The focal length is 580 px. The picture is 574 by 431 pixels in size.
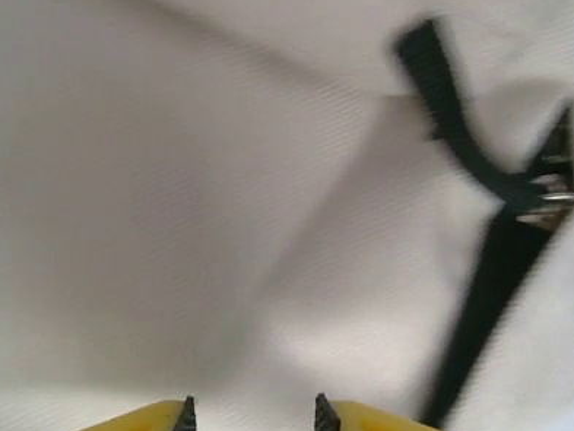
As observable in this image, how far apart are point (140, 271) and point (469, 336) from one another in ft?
0.25

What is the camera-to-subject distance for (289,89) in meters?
0.12

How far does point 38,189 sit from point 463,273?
9.6cm

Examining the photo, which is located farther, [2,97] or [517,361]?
[517,361]

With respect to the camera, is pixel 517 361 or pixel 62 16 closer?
pixel 62 16

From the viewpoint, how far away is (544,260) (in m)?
0.13

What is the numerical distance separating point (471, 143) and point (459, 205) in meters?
0.02

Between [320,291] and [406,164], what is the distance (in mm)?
34

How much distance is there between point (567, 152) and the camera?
0.421 feet

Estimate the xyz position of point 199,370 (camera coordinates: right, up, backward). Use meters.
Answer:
(-0.020, -0.036, -0.132)

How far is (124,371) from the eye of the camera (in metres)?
0.13

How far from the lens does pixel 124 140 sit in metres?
0.12

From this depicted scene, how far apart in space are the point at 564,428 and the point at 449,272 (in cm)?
6.6

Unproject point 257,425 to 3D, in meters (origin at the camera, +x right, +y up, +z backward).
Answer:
(-0.007, -0.051, -0.138)

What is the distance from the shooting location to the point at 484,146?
0.400 feet

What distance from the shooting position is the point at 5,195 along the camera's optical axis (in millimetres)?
116

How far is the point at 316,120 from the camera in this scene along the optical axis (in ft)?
0.41

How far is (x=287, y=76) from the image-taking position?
12.2 cm

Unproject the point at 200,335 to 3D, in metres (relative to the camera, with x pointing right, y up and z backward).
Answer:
(-0.020, -0.027, -0.130)
